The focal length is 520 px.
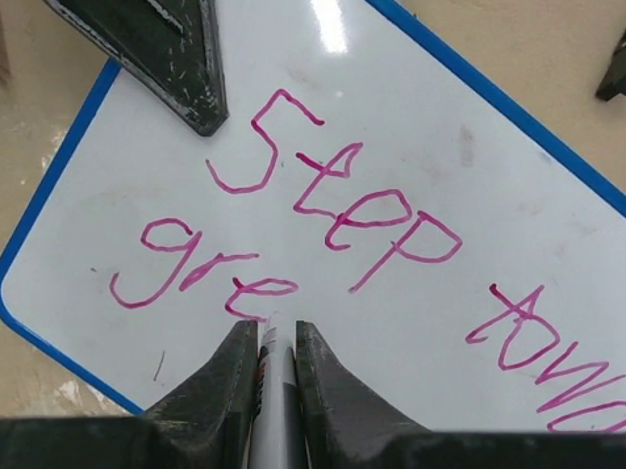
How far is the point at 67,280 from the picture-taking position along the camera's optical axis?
225 mm

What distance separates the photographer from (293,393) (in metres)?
0.113

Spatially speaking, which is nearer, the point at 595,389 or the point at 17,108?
the point at 595,389

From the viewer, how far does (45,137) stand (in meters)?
0.273

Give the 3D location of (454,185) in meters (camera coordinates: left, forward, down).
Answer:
(-0.053, 0.199, -0.018)

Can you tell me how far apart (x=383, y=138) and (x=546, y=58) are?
0.577 ft

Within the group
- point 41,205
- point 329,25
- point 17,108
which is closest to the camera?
point 329,25

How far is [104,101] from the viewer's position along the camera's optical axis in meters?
0.204

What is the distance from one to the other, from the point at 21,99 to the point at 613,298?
0.299m

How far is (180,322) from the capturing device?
0.743 ft

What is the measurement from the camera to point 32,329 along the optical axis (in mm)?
233

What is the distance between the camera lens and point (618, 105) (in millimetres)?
318

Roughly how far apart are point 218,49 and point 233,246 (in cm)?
7.6

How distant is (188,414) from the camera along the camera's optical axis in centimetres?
8.2

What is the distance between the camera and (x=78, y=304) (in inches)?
8.98

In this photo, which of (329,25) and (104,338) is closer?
(329,25)

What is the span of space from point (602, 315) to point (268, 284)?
13.4 cm

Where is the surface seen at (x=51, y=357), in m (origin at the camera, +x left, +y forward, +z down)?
(0.136, 0.258, 0.064)

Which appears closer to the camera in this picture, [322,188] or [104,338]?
[322,188]

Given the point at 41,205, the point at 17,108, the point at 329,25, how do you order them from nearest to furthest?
1. the point at 329,25
2. the point at 41,205
3. the point at 17,108

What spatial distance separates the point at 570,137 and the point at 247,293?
21.6cm

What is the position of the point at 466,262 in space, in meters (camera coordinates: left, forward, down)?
(-0.060, 0.207, 0.011)

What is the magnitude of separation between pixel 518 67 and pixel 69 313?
0.918 feet
